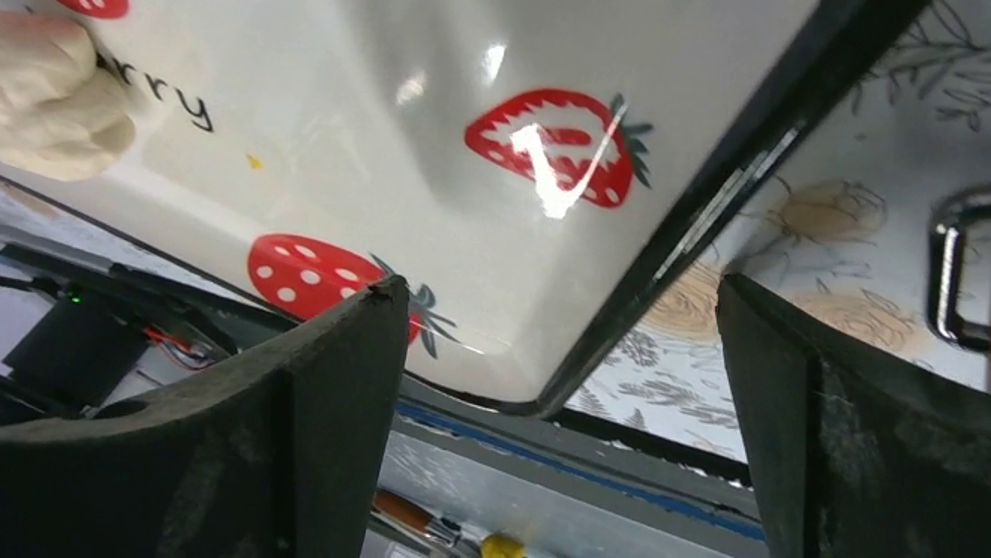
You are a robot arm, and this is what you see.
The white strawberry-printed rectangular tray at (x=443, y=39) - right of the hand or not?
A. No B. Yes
A
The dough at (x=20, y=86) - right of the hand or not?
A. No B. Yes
A
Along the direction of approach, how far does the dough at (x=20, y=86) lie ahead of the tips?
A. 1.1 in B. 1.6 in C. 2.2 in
B
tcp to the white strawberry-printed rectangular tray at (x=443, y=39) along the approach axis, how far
0.7 in
